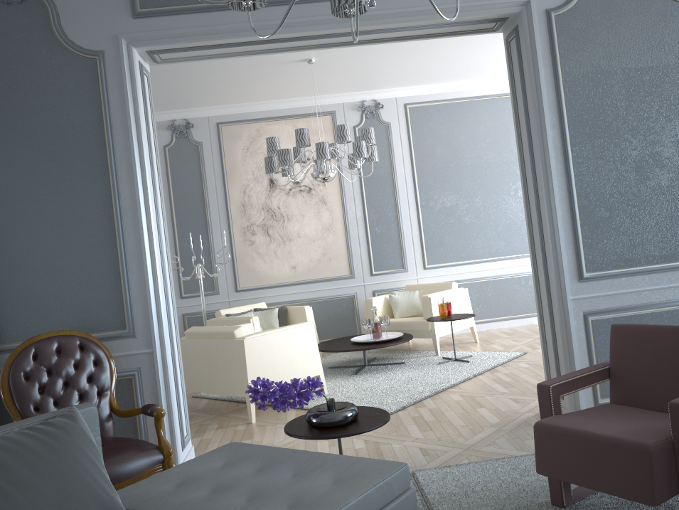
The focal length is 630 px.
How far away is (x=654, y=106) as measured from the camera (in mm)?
3302

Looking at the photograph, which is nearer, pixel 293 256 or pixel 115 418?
pixel 115 418

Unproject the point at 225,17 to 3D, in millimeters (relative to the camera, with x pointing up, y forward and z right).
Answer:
(1208, 3186, -582)

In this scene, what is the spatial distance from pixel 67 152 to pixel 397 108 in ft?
14.4

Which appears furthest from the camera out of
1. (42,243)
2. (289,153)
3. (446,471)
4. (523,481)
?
(289,153)

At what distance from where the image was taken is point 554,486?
2.34 metres

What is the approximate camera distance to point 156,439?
317 cm

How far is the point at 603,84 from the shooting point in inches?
129

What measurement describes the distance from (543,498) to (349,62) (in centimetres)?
428

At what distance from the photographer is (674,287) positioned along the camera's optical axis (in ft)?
10.8

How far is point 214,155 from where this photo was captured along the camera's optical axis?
680 cm

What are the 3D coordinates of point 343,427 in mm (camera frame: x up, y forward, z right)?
(-638, 2356, 14)

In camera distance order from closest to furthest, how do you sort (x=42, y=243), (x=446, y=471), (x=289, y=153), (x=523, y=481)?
(x=523, y=481), (x=446, y=471), (x=42, y=243), (x=289, y=153)

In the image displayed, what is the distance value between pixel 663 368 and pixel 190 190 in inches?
212

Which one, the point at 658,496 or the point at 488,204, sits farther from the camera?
the point at 488,204

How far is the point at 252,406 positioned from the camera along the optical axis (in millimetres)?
4155

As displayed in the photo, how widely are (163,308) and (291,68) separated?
321 cm

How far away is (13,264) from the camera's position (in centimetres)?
313

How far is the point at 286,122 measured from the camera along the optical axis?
269 inches

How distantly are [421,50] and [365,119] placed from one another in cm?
141

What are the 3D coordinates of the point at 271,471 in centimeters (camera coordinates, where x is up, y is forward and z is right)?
(-69, 204, -22)

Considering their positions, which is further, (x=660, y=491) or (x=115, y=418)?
(x=115, y=418)

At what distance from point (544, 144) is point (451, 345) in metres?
3.30
